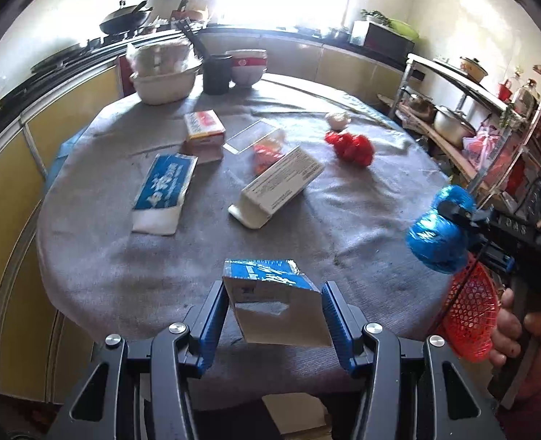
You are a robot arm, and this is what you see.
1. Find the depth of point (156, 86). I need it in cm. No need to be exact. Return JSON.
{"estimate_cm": 39}
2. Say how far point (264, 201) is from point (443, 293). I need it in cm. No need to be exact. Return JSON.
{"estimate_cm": 26}
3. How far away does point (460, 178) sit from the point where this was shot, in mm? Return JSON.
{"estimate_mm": 644}
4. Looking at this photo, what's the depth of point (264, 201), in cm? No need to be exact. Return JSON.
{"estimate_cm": 24}
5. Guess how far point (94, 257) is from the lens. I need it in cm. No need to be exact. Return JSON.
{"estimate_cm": 19}
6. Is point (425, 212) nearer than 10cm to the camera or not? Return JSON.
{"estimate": false}
